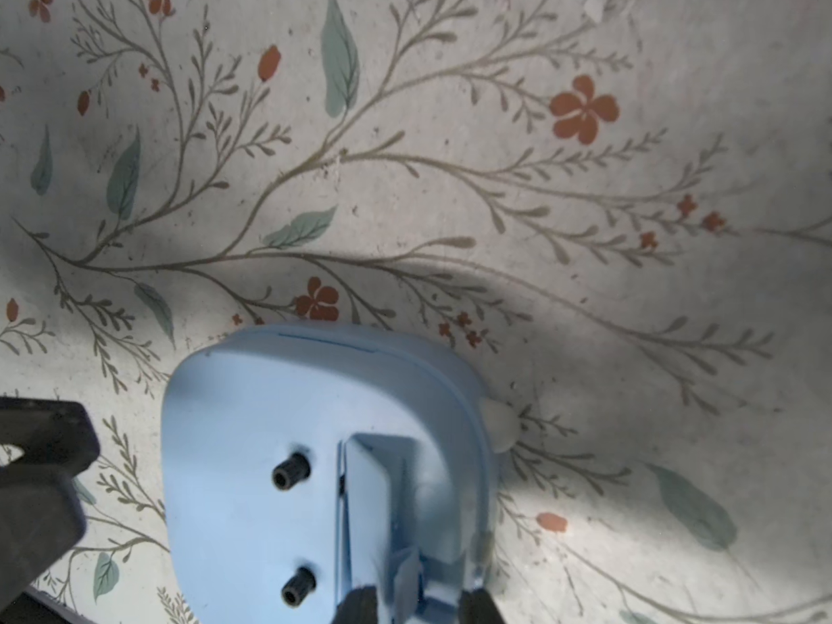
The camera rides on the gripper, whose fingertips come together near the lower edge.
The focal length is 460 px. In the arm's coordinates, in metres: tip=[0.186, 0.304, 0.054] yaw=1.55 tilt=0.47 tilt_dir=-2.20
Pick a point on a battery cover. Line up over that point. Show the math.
Battery cover: pixel (369, 511)
Spot straight below the gripper: (442, 580)
Offset right in the image: about -0.015 m
Offset up in the image: about 0.015 m
Image right, in the arm's axes = (cos(yaw), sin(yaw)) = (cos(1.55), sin(1.55)) = (0.021, 1.000)
Image up, in the arm's axes = (-sin(yaw), cos(yaw)) = (-1.000, 0.021)
Move = offset right * image right + offset up * image up = -0.015 * (0.021, 1.000) + 0.015 * (-1.000, 0.021) = (-0.015, -0.015) m
Goal = tip + move = (0.186, 0.304) + (-0.015, -0.015) = (0.171, 0.289) m
Distance to move = sqrt((-0.015)^2 + (-0.015)^2) = 0.021 m
Already lined up (within 0.02 m)? 0.021 >= 0.02, so no
